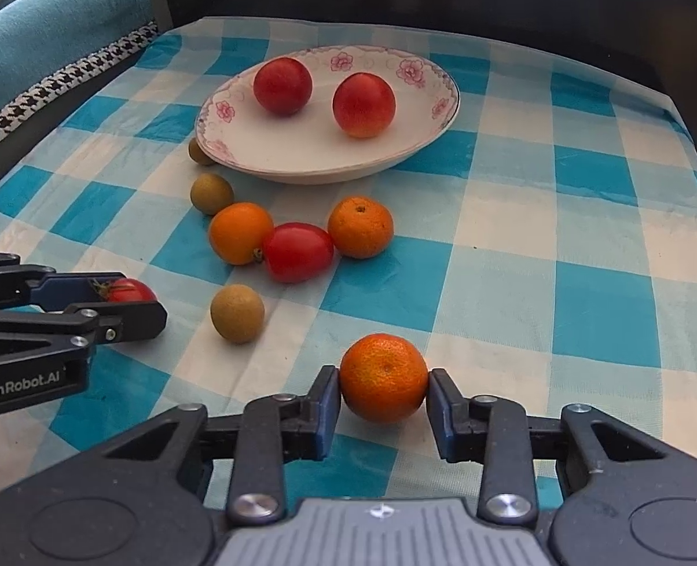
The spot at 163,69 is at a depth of 39.9 centimetres.
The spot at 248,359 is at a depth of 19.5 centimetres.
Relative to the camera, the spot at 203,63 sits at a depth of 40.1 centimetres.
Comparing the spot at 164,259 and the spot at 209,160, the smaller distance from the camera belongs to the spot at 164,259.
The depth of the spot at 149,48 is 41.4 centimetres.
